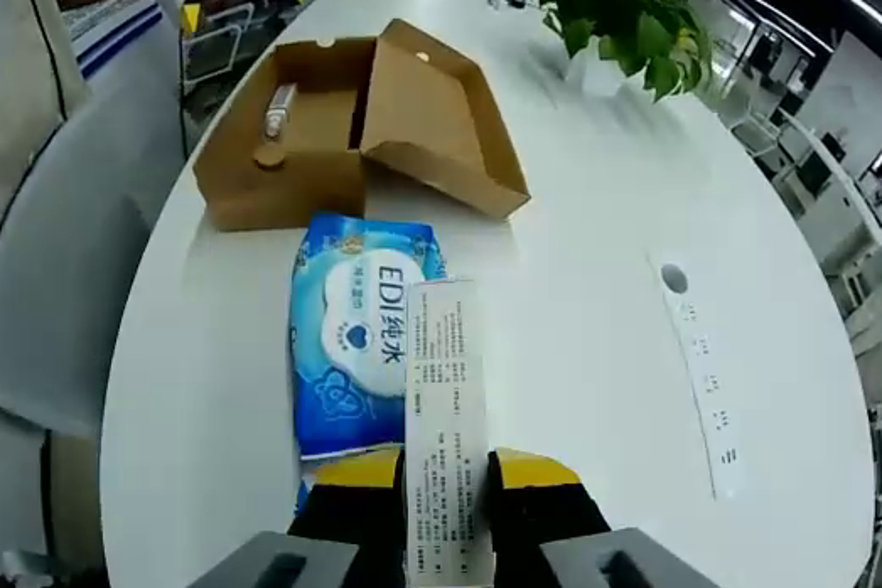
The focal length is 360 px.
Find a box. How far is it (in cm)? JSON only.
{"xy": [449, 538], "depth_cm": 9.0}
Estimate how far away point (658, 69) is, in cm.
41.3
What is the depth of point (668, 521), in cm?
21.8
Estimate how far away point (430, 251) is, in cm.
27.5
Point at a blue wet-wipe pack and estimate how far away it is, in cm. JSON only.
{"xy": [354, 268], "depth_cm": 24.8}
